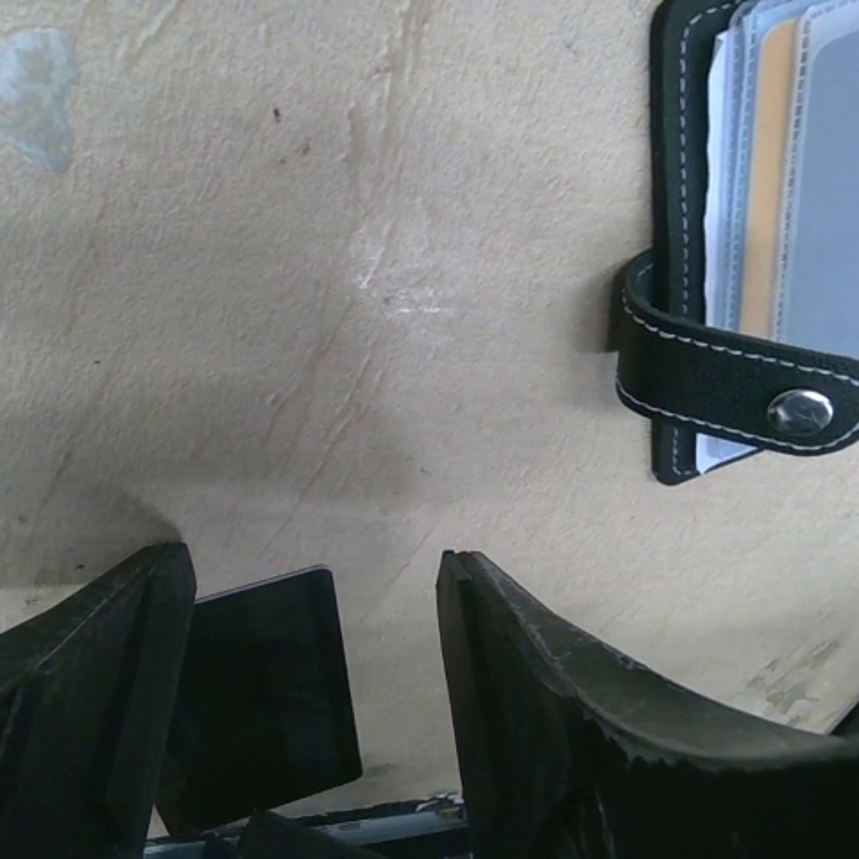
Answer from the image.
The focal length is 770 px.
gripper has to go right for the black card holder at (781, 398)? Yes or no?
yes
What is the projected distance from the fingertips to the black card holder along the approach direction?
Along where the gripper points, the separation between its tips and the black card holder is 0.9 cm.
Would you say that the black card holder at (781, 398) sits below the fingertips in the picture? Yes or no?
No.
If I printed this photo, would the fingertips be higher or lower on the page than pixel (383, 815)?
In the photo, the fingertips appear higher than pixel (383, 815).
